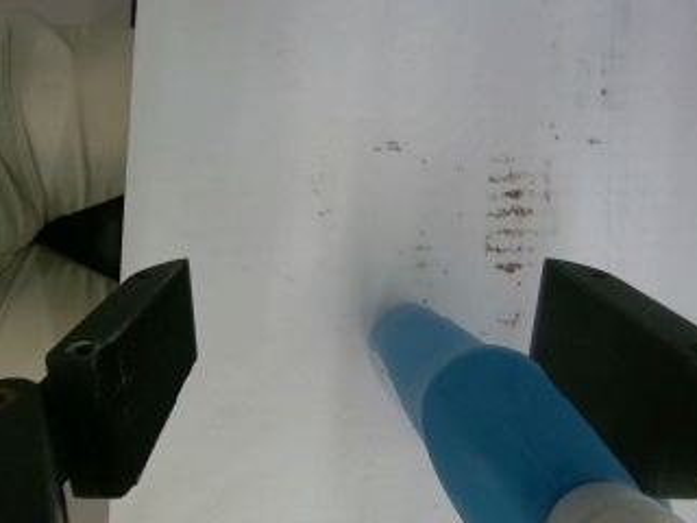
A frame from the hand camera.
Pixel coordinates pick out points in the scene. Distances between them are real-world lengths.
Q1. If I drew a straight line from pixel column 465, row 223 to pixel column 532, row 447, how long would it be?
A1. Approximately 21.3 cm

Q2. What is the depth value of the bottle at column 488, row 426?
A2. Approximately 12.8 cm

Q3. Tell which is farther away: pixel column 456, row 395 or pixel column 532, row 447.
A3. Pixel column 456, row 395

